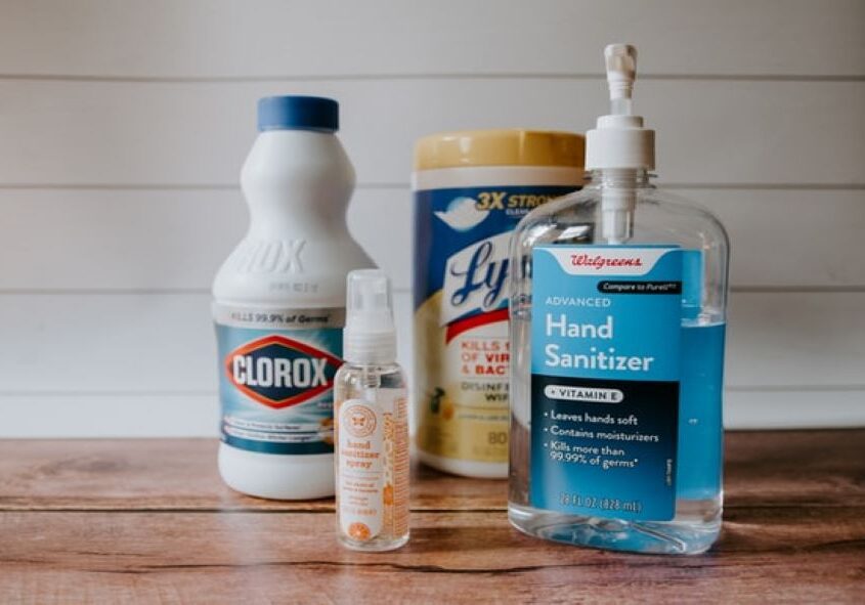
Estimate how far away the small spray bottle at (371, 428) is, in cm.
52.0
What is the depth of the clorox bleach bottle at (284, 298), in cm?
59.0
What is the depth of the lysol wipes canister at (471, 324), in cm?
64.6
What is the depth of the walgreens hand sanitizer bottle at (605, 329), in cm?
52.1
